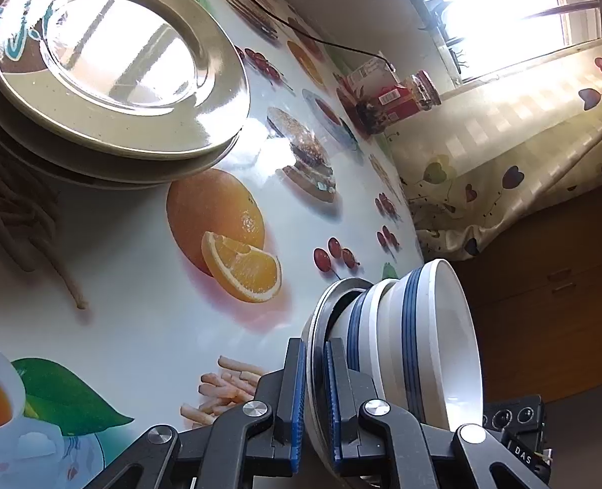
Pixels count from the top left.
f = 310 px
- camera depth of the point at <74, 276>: 8.8 centimetres
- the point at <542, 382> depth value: 70.4 centimetres
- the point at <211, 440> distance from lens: 6.3 centimetres
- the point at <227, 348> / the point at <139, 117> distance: 10.6 centimetres
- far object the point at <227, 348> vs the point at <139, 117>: The point at <227, 348>
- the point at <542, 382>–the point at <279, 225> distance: 105.5 centimetres
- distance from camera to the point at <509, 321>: 88.0 centimetres
